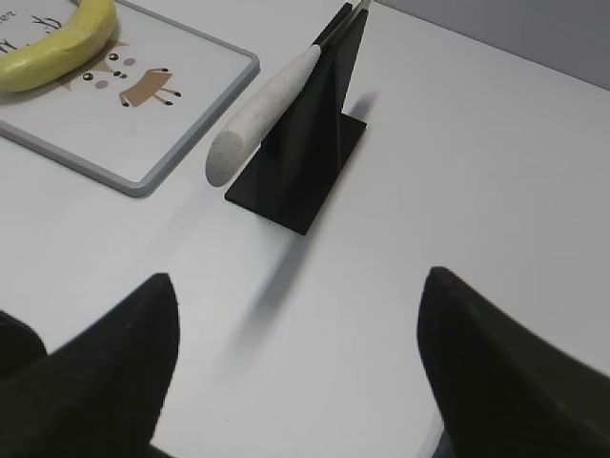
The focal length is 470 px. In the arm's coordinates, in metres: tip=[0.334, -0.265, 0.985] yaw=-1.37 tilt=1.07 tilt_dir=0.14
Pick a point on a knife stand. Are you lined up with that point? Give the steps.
Knife stand: at (310, 143)
Going straight down, the gripper lands: below the picture
Error right in the picture ~ 0.030 m
Error up in the picture ~ 0.231 m
Picture right, in the arm's axes = (cos(yaw), sin(yaw)) = (cos(-1.37), sin(-1.37)) = (0.199, -0.980)
Picture up, in the arm's axes = (-sin(yaw), cos(yaw)) = (0.980, 0.199)
Move = error right * picture right + error up * picture up = 0.030 * (0.199, -0.980) + 0.231 * (0.980, 0.199) = (0.232, 0.017) m
New position = tip + move = (0.334, -0.265) + (0.232, 0.017) = (0.566, -0.248) m
Distance to move = sqrt(0.232**2 + 0.017**2) = 0.233 m
Lined up (within 0.02 m)? 0.233 >= 0.02, so no
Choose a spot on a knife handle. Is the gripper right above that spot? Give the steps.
Knife handle: at (258, 114)
Going straight down, the gripper lands: below the picture
Error right in the picture ~ -0.015 m
Error up in the picture ~ 0.147 m
Picture right, in the arm's axes = (cos(yaw), sin(yaw)) = (cos(-1.37), sin(-1.37)) = (0.199, -0.980)
Picture up, in the arm's axes = (-sin(yaw), cos(yaw)) = (0.980, 0.199)
Move = error right * picture right + error up * picture up = -0.015 * (0.199, -0.980) + 0.147 * (0.980, 0.199) = (0.141, 0.044) m
New position = tip + move = (0.334, -0.265) + (0.141, 0.044) = (0.475, -0.221) m
Distance to move = sqrt(0.141**2 + 0.044**2) = 0.148 m
Lined up (within 0.02 m)? 0.148 >= 0.02, so no
